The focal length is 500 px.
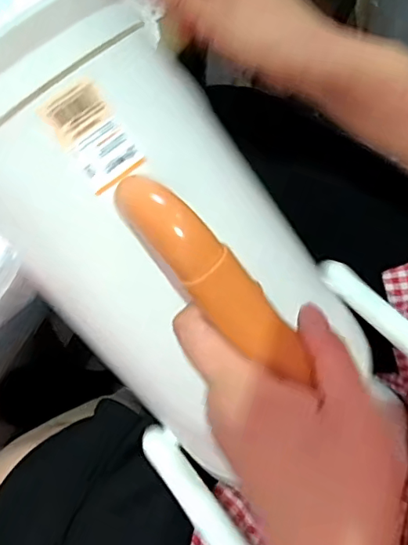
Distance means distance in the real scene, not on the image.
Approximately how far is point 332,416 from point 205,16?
237 mm

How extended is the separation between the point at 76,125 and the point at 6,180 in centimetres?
6.8

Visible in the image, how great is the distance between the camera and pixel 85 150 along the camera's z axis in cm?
25.2

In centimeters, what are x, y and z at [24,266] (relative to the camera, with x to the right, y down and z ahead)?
(-11.2, -0.6, 31.5)

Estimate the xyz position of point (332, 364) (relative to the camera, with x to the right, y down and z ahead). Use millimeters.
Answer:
(58, 38, 246)

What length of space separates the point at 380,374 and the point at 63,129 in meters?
0.349

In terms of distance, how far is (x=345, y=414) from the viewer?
242mm

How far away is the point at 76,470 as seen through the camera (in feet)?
1.366

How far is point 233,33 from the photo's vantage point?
297mm

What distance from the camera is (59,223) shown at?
0.306 metres

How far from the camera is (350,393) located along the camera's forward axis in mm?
244

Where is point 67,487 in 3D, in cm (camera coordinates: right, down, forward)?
(-10.3, 15.3, 41.2)

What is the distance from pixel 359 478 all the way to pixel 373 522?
0.016 meters

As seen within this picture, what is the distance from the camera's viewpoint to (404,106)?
31.5 centimetres

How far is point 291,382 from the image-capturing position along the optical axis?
241 millimetres

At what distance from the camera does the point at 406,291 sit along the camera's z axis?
16.35 inches
